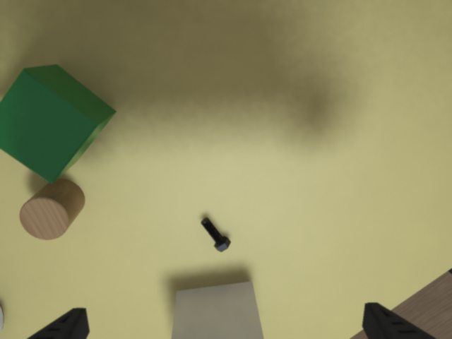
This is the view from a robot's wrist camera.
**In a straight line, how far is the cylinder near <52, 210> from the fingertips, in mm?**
Approximately 114 mm.

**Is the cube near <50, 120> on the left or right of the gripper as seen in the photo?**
Left, no doubt.

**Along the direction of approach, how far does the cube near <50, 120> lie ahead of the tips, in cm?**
About 5.9 cm, forward only.

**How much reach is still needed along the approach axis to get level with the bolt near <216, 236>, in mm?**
Estimated 95 mm.

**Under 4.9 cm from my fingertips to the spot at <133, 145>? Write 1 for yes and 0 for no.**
0

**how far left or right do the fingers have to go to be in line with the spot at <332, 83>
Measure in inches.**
Looks like 2.4 in right.

